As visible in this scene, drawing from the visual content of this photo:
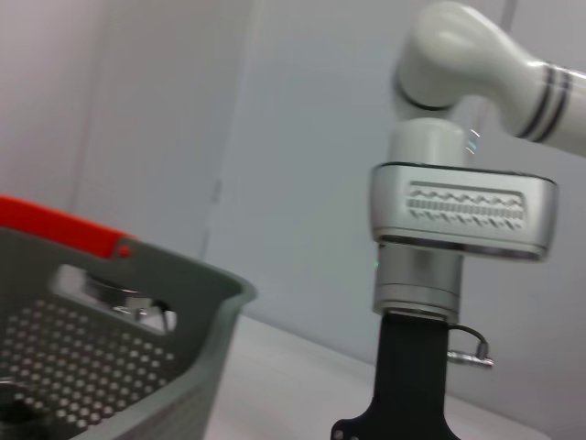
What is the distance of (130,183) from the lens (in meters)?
0.700

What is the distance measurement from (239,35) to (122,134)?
1.051 feet

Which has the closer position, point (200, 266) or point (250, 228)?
point (200, 266)

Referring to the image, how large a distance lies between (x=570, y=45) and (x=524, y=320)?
0.398 m

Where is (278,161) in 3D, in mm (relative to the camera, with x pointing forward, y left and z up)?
(923, 14, 102)

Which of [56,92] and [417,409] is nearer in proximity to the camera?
[417,409]

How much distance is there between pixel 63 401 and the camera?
443 millimetres

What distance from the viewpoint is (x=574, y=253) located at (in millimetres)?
790

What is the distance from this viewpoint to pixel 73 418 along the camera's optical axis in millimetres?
440

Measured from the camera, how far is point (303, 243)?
915mm

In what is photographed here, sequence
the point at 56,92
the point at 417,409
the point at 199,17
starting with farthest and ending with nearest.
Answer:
the point at 199,17 → the point at 56,92 → the point at 417,409

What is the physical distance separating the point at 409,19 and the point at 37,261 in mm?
652

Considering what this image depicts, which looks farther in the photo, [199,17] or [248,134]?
[248,134]

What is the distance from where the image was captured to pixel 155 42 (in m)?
0.671

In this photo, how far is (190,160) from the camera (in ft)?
2.735

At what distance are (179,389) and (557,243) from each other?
67.5cm

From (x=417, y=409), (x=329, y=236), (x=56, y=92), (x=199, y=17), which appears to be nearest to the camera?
(x=417, y=409)

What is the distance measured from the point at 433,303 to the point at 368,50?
1.876 feet

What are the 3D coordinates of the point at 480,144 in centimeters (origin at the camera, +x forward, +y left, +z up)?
(82.6, -28.4, 11.6)

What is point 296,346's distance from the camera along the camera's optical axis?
860mm

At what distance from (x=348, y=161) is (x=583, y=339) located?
42.3cm

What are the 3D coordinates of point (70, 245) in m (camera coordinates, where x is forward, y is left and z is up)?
(0.439, 0.169, -0.017)

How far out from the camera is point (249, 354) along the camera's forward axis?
2.559ft
